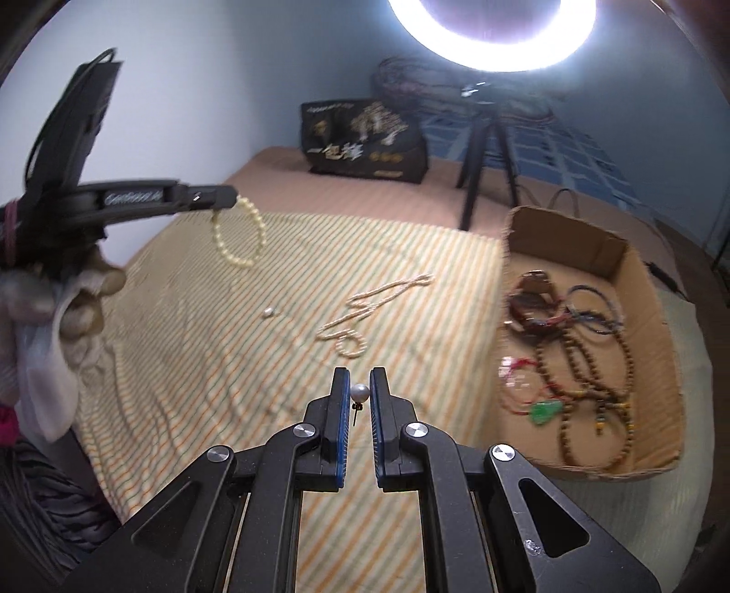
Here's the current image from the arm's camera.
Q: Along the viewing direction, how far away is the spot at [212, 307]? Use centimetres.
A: It's roughly 30.0 cm from the lens.
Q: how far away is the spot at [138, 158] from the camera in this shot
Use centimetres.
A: Looks like 36.6 cm.
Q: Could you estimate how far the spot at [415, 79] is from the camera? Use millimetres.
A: The spot at [415, 79] sits about 820 mm away.
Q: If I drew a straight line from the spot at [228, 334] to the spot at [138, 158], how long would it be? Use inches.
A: Best guess: 17.4 in.
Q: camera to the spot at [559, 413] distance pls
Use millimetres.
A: I'd say 165 mm.
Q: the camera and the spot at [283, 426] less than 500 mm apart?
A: Yes.
